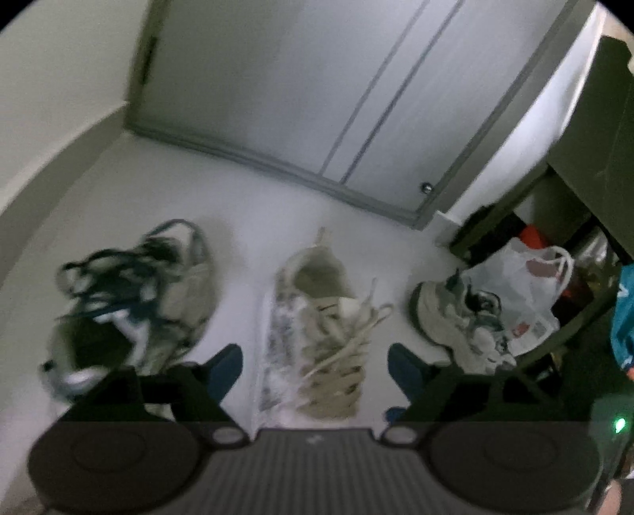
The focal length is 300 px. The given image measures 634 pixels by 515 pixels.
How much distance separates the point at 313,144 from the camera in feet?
1.803

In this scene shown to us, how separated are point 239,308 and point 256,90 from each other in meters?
0.398

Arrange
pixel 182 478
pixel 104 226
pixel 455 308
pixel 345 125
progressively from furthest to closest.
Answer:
pixel 345 125, pixel 455 308, pixel 104 226, pixel 182 478

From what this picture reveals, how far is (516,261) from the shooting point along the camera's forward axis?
0.486 m

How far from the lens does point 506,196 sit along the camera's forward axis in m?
0.606

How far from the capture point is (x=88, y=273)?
0.567 feet

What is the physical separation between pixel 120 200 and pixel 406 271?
53.1 cm

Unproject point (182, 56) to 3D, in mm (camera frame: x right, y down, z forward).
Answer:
(-241, -412, 389)

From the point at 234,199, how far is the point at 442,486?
505mm

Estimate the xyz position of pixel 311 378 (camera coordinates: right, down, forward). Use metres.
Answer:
(-0.002, 0.084, 0.241)

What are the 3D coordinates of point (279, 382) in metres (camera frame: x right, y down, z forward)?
(-0.029, 0.089, 0.245)

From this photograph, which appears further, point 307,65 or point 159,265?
point 307,65

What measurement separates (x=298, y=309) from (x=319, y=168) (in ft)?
1.375

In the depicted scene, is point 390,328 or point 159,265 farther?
point 390,328

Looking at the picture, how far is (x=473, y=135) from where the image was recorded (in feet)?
1.655

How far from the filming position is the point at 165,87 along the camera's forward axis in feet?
1.419

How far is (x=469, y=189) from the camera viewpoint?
615 millimetres

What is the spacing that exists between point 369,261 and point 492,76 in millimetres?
463

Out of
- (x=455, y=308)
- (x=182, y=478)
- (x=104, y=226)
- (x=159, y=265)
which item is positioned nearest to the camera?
(x=182, y=478)

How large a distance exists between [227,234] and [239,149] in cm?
22.9

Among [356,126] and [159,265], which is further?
[356,126]

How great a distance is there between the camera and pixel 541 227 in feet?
2.130

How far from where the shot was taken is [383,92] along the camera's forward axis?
1.505ft
